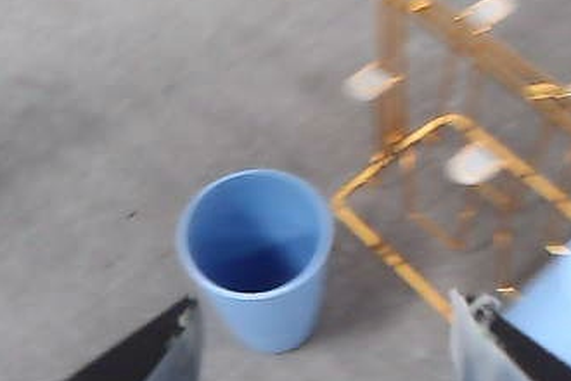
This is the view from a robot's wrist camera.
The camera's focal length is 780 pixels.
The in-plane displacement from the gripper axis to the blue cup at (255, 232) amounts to 2 inches left and 6 inches down.
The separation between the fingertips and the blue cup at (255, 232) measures 14 inches.
